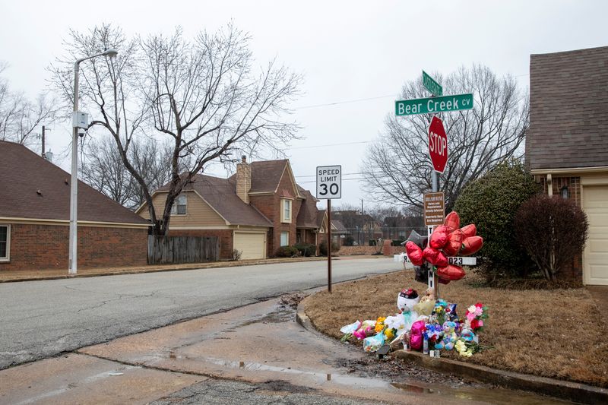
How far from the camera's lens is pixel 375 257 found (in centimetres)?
3978

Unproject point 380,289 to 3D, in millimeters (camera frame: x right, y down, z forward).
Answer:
(1776, 2033, 11750)

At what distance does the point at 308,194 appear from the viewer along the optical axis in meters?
56.3

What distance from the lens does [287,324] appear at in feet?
28.2

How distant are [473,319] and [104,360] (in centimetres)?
453

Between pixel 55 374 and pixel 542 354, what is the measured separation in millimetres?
5376

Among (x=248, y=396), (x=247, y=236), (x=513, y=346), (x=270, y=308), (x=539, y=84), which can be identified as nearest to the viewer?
(x=248, y=396)

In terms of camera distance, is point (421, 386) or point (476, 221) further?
point (476, 221)

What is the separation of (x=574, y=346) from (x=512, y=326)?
1.11 metres

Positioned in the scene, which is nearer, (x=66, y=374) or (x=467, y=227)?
(x=66, y=374)

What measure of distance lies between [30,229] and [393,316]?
794 inches

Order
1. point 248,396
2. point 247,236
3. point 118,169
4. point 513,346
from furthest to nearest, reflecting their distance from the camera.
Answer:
point 118,169 > point 247,236 > point 513,346 > point 248,396

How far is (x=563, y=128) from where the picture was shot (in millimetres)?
12445

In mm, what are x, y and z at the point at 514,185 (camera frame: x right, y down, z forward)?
(4796, -399, 11531)

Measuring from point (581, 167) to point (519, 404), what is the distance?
8.31 metres

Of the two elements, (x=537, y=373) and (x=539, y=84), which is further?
(x=539, y=84)

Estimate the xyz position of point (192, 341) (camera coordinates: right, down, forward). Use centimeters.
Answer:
(-159, 199, 723)

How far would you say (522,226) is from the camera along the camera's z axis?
34.4 feet

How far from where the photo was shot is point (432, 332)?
597 cm

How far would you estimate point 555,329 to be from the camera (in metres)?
6.68

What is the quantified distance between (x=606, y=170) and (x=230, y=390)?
988 cm

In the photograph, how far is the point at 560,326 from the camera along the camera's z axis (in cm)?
686

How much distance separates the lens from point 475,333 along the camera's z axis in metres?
6.14
